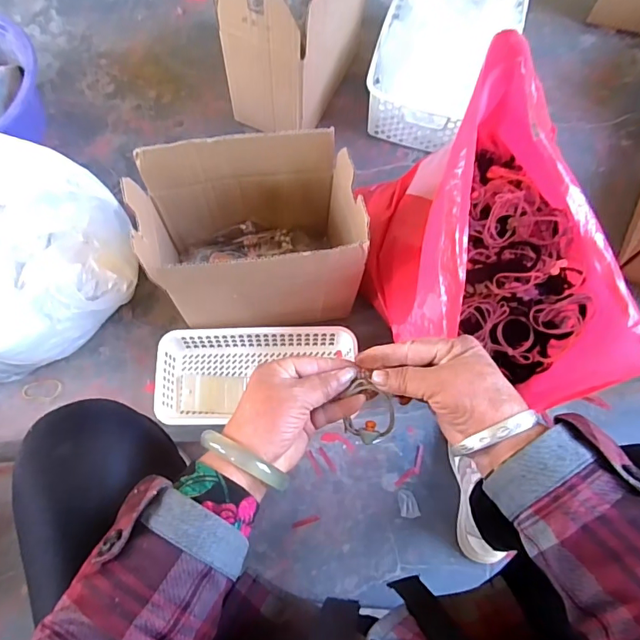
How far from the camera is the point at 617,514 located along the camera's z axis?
0.278 metres

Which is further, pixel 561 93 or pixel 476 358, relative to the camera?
pixel 561 93

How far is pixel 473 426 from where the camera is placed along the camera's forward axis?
1.058 ft

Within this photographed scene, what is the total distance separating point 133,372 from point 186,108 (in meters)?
0.467

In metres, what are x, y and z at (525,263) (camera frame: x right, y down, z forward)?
(0.240, -0.062, 0.583)

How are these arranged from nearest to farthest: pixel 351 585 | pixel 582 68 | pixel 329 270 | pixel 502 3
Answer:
pixel 329 270, pixel 351 585, pixel 502 3, pixel 582 68

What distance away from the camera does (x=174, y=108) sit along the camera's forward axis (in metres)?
0.813

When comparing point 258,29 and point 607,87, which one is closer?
point 258,29

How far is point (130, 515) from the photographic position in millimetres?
294

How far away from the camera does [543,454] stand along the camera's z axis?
300mm

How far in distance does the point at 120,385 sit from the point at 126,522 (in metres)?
0.375

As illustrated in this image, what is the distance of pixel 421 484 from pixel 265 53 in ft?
2.275

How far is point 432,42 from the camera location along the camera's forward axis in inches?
29.72

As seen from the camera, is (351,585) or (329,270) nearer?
(329,270)

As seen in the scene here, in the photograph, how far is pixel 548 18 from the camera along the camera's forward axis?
36.50 inches

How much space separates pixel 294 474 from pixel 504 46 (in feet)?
2.071

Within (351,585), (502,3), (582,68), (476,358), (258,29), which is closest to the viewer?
(476,358)

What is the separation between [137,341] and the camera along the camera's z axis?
2.158 feet

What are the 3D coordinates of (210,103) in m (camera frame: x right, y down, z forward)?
(-0.191, -0.362, 0.816)

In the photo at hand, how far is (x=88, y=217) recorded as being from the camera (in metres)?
0.615

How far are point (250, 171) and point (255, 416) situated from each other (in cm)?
34.1

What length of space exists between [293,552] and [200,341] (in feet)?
1.262

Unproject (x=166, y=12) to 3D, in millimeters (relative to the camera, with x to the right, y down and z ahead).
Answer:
(-288, -561, 898)
